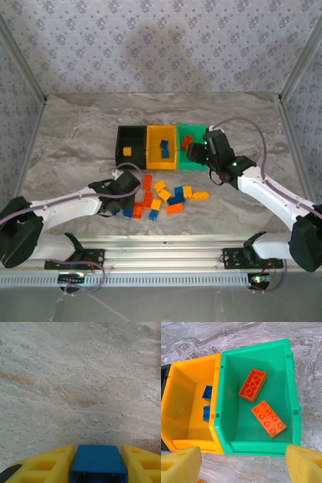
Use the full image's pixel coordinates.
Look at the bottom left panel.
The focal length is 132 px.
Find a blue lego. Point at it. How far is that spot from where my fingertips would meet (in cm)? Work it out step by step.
Where the fingertips would meet: pixel (98, 452), depth ≈ 9.3 cm
Blue lego: pixel (98, 456), depth ≈ 8.6 cm
Ahead = object depth - fingertip depth = 8.6 - 9.3 = -0.7 cm
Right of the fingertips ≈ 0.0 cm
Down from the fingertips ≈ 0.0 cm
Distance = √(ahead² + right² + down²) = √((-0.7)² + 0.0² + 0.0²) = 0.7 cm
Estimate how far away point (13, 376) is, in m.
0.110
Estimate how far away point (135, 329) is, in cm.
11.1
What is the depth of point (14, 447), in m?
0.112
